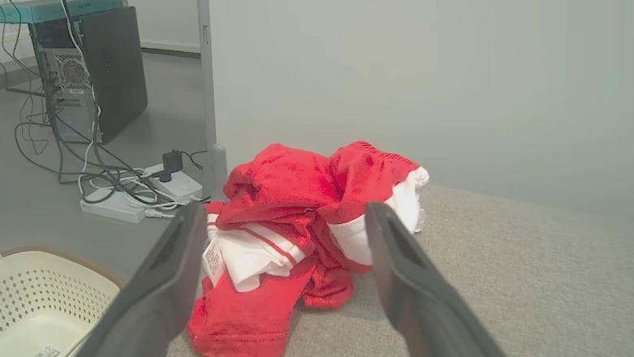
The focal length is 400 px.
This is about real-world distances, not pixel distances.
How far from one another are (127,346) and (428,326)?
0.05 metres

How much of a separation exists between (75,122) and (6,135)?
1.588 feet

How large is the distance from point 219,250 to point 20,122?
1958 mm

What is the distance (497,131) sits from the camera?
75.7cm

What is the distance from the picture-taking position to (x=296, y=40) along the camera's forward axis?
0.80 m

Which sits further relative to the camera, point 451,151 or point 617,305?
point 451,151

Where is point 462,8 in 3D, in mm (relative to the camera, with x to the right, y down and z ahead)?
(247, -291, 697)

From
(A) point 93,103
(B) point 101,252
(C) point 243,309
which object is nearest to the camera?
(C) point 243,309

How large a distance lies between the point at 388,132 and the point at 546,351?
0.57 metres

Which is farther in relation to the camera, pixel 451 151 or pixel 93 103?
pixel 93 103

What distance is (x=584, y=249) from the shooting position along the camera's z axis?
0.42 m

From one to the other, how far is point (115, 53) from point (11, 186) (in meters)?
0.64

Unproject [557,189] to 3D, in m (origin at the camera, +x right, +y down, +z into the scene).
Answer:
(0.447, 0.021, 0.763)

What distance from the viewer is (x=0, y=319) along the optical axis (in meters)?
0.72

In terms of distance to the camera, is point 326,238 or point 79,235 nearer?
point 326,238

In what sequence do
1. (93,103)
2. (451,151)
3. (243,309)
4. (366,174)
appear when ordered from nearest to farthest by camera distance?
(243,309), (366,174), (451,151), (93,103)

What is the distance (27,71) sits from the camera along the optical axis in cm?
219.3

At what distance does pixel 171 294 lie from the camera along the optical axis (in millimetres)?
78

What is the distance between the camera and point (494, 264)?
1.253 feet

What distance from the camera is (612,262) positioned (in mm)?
400

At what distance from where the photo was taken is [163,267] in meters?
0.08

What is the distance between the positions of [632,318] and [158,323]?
0.39 metres

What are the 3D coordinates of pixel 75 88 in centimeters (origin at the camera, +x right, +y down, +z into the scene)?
(-87.1, -32.5, 138.1)
